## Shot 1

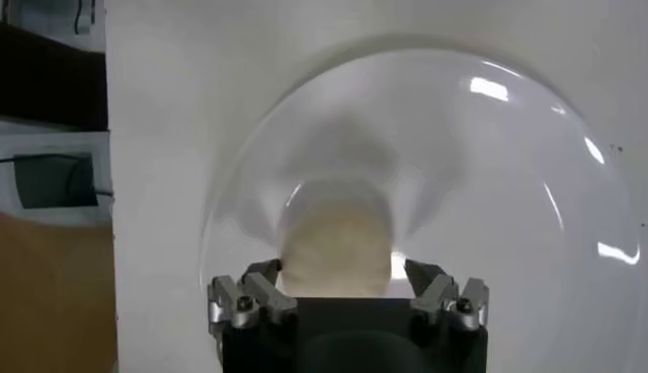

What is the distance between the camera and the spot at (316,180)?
0.246 meters.

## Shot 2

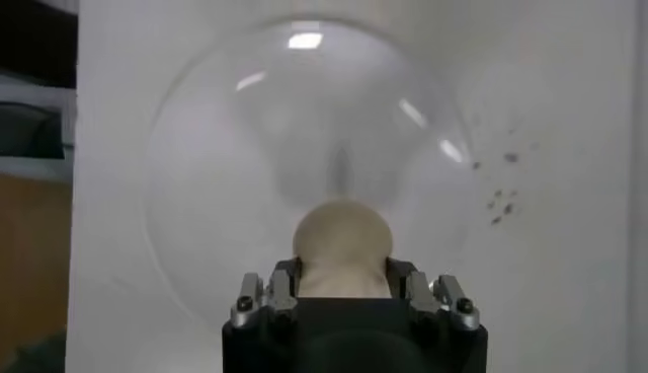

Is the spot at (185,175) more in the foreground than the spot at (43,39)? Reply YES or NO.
YES.

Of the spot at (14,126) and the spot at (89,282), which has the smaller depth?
The spot at (89,282).

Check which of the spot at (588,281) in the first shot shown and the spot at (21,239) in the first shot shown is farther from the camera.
The spot at (21,239) in the first shot shown.

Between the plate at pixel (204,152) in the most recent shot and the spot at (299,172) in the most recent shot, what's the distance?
0.093 meters.

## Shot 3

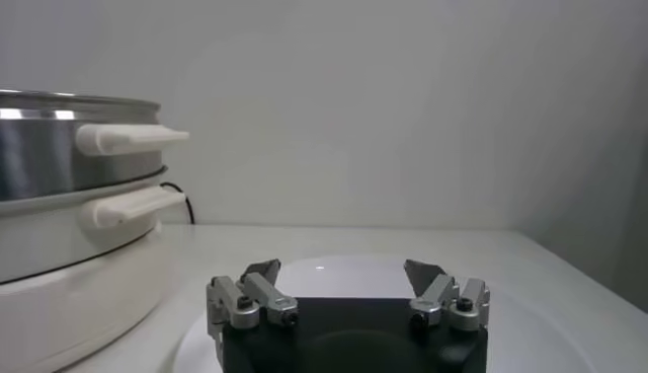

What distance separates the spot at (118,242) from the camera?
0.290 meters.

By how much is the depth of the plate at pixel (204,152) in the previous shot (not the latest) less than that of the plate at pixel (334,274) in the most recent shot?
0.097 meters.

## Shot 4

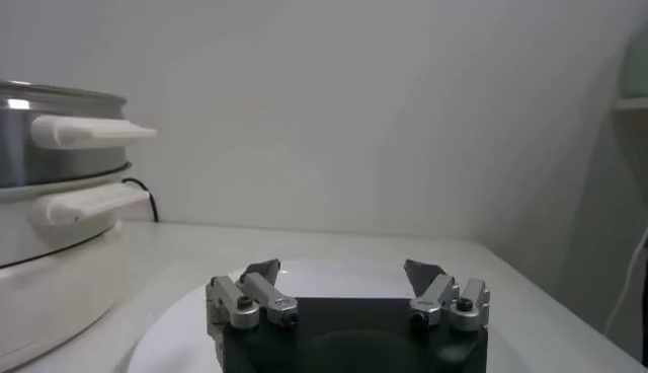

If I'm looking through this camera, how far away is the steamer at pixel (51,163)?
0.247 meters.

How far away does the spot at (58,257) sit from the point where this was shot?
0.267 meters.

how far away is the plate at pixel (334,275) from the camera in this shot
0.425 meters.

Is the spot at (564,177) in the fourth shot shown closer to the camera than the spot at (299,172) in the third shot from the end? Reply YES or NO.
NO.

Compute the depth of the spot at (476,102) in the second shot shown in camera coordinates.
0.348 meters.

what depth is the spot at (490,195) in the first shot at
0.253 meters.

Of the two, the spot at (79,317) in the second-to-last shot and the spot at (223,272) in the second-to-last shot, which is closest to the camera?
The spot at (79,317) in the second-to-last shot.

